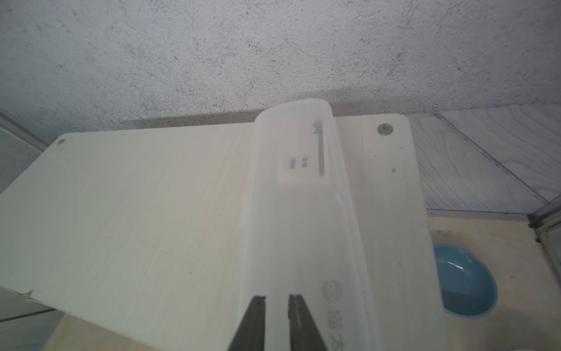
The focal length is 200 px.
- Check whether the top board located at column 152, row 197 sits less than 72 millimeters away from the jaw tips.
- no
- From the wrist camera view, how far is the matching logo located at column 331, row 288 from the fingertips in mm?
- 29 millimeters
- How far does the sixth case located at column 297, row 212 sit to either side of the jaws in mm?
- 13 millimeters right
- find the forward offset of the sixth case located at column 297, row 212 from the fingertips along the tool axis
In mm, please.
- 48 millimeters
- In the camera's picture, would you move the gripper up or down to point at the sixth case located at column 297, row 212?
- up
